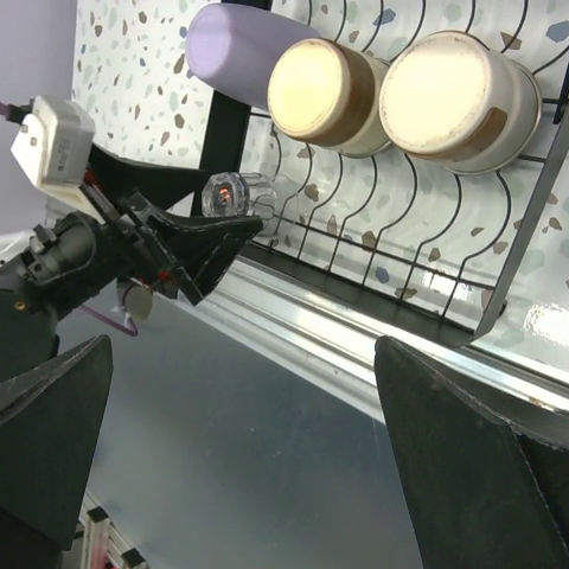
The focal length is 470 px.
pointing line of jaws within 5 centimeters of the cream-bottomed cup near <459, 106>
[a] No
[b] Yes
[a]
Does the rack near <420, 245> appear on the right-hand side relative to the gripper?
[a] Yes
[b] No
[a]
Would moving the gripper 10 centimeters in its pointing direction leave it still before the rack near <420, 245>?
[a] Yes
[b] No
[a]
Is the cream-bottomed cup near <459, 106> beyond where the jaws end up after a 7.4 centimeters advance along their pointing direction?
[a] No
[b] Yes
[b]
